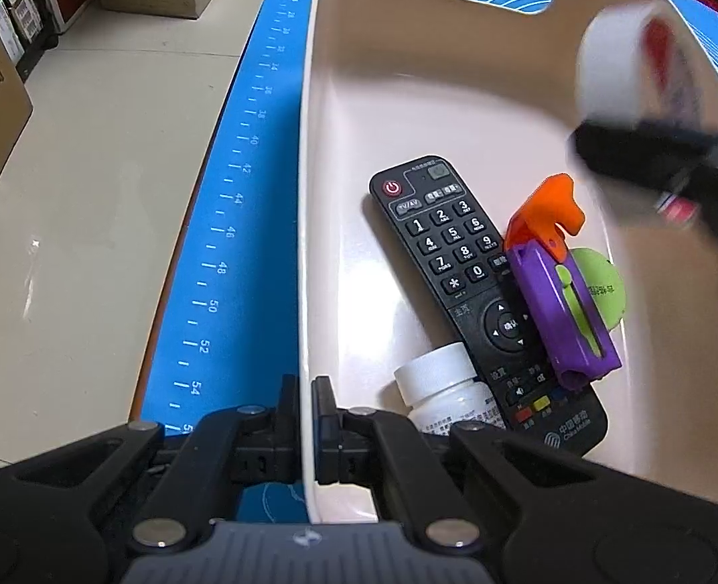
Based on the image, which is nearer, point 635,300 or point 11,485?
point 11,485

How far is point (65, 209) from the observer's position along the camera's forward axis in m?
0.704

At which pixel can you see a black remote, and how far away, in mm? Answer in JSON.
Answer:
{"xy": [469, 266], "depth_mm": 230}

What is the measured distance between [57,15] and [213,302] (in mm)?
988

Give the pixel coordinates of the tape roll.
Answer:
(623, 65)

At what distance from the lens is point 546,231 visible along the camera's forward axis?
22.0 centimetres

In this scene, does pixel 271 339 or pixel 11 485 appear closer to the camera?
pixel 11 485

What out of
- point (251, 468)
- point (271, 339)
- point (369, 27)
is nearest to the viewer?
point (251, 468)

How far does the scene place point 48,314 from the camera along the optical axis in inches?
25.20

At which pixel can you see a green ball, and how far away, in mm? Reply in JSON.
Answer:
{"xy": [599, 293], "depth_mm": 232}

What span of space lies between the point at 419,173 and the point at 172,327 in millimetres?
143

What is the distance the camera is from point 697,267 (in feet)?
0.699

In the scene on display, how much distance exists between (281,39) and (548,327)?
0.790 feet

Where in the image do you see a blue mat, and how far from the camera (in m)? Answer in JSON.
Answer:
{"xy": [228, 206], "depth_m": 0.243}

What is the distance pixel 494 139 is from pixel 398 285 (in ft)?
0.395

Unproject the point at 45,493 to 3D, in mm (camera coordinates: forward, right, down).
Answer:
(58, -45, 31)

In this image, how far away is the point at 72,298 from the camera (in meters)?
0.656

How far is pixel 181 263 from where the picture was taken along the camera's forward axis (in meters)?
0.228

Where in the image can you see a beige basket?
(308, 206)

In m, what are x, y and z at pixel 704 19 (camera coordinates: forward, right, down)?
(0.460, 0.466, -0.342)

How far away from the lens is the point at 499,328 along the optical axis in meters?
0.218

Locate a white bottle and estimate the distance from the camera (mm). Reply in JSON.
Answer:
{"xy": [442, 393], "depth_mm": 192}

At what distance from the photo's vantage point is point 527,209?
226mm
